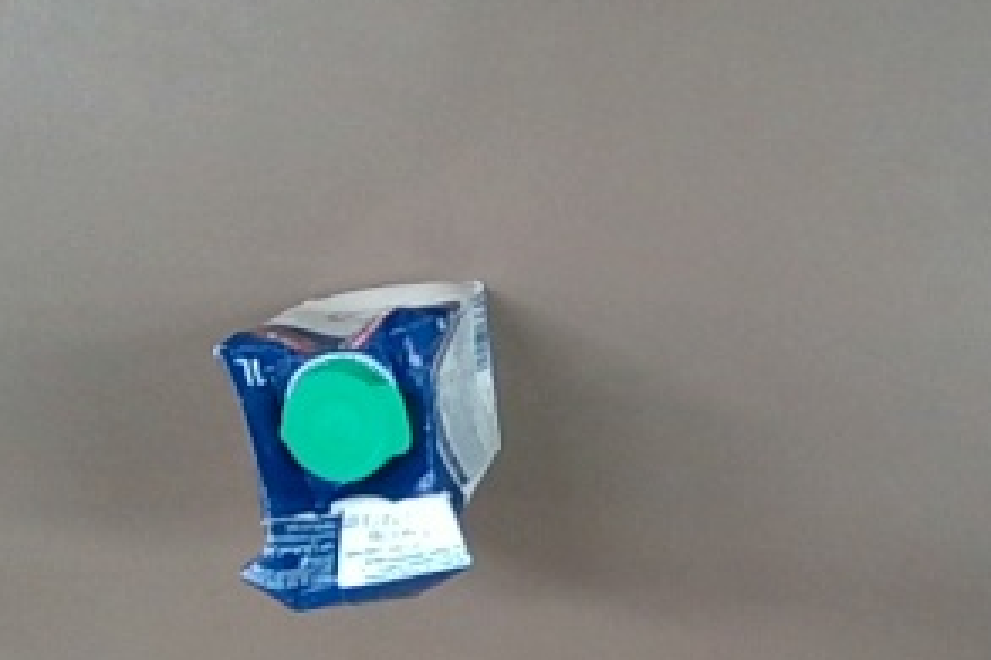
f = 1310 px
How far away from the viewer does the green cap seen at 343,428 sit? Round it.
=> 0.35 m.
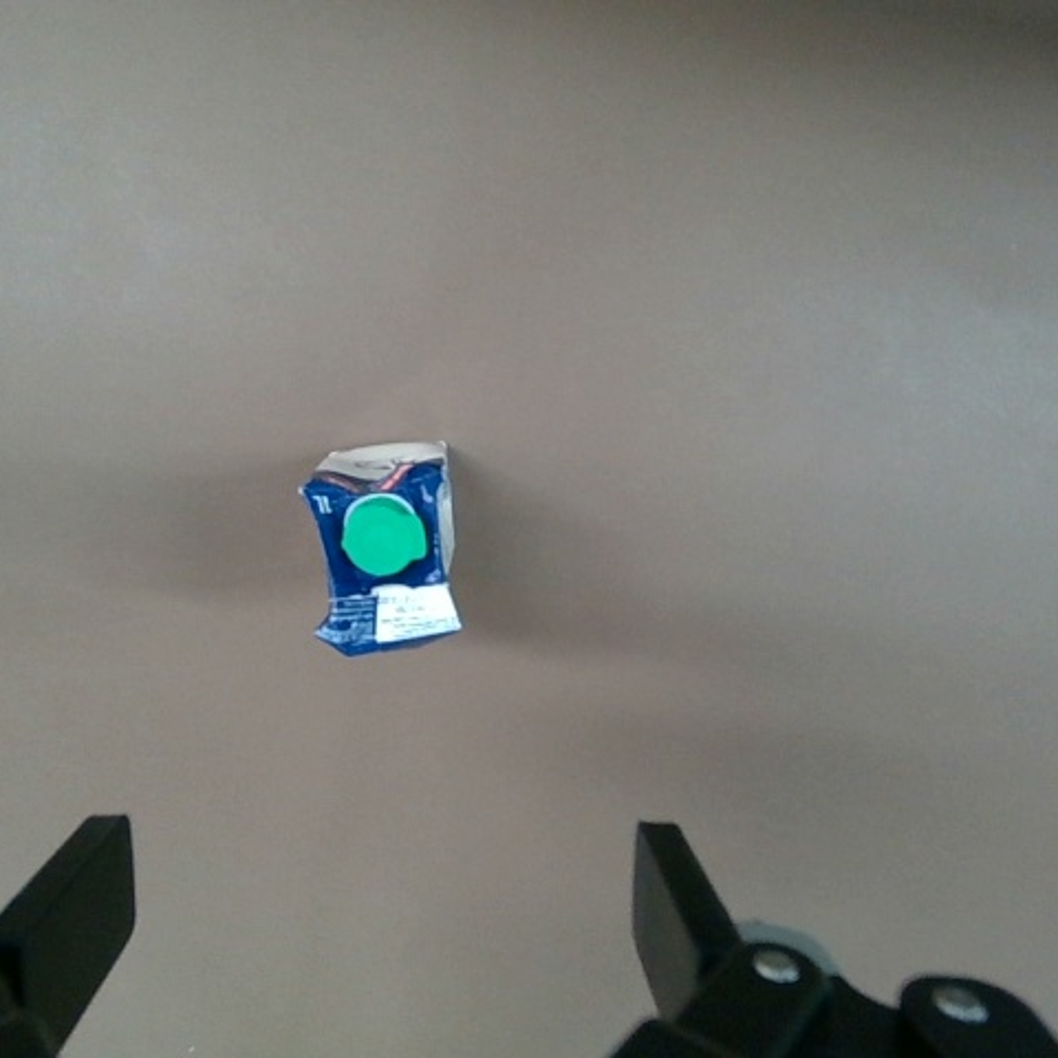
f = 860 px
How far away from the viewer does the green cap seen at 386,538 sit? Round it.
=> 0.36 m.
